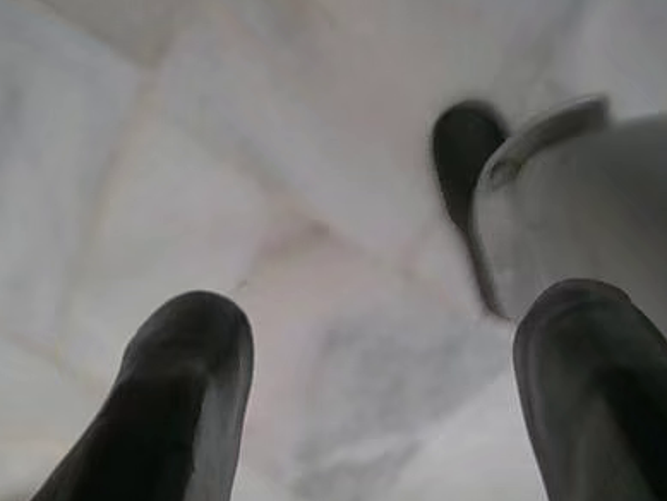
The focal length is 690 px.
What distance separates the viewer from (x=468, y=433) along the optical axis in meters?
0.616

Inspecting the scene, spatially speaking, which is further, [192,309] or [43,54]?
[43,54]

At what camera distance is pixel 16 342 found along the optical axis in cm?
63.5

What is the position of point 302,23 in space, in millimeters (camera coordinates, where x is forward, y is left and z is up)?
(572, 24, 181)

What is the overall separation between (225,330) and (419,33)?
517 millimetres

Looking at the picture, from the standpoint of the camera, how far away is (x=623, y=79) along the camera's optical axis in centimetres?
56.5

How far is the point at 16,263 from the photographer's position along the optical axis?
622 mm

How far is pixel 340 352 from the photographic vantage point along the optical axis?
0.613m

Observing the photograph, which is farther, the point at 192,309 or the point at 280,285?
the point at 280,285

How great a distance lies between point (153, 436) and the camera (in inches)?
2.54

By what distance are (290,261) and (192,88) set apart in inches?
6.52

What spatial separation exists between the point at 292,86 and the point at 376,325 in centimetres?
21.4

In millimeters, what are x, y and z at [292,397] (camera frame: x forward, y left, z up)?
(623, 37, -134)

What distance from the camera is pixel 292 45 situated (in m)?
0.575

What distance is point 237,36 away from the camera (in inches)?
22.71

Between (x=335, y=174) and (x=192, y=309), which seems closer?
(x=192, y=309)

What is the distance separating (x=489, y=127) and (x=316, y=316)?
8.48 inches

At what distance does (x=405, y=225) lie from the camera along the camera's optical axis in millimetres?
592

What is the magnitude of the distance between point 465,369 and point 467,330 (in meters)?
0.036

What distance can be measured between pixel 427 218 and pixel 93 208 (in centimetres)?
29.0

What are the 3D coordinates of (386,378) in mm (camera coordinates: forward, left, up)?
(614, -48, -115)
